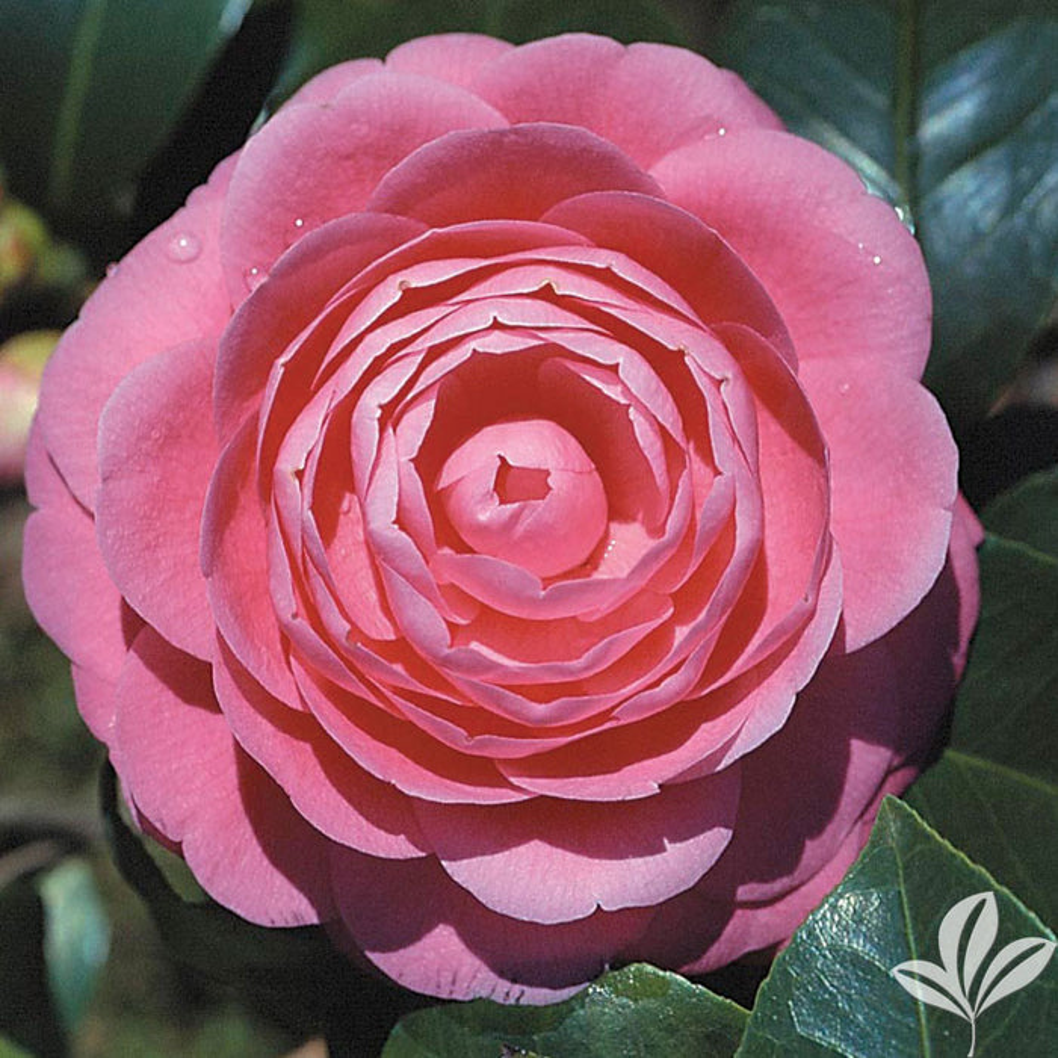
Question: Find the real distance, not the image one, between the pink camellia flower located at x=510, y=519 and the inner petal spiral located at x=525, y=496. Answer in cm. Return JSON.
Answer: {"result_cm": 0.7}

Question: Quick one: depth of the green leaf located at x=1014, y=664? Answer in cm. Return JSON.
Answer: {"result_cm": 22.7}

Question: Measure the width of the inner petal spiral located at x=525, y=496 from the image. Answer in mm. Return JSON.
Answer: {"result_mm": 17}

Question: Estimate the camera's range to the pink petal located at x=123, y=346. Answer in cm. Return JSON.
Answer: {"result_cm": 20.3}

